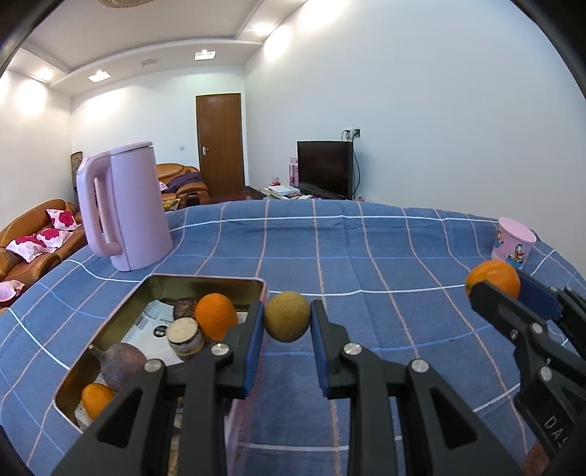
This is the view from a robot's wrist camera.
From where the picture was taken, the surface at (443, 144) is about 35.5 in away.
Comparing how far the surface at (229, 70) and the surface at (455, 370) are from the camera, the farther is the surface at (229, 70).
Of the surface at (122, 143) and the surface at (421, 194), the more distant from the viewpoint is the surface at (122, 143).
The photo places the surface at (277, 343) at a depth of 8.0 in.
